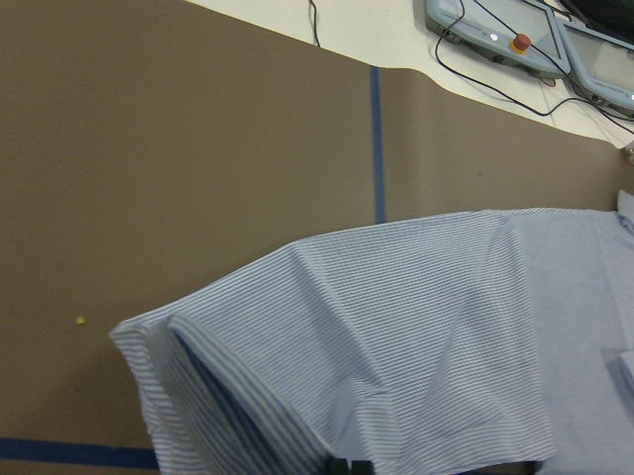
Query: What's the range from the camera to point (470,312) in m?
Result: Around 0.397 m.
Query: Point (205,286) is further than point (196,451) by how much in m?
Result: Just about 0.098 m.
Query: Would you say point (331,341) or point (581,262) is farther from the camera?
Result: Probably point (581,262).
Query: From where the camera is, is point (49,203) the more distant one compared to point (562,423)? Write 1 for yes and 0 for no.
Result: 0
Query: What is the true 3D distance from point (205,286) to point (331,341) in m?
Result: Roughly 0.100 m in a straight line.
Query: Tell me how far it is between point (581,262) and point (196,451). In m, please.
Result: 0.429 m
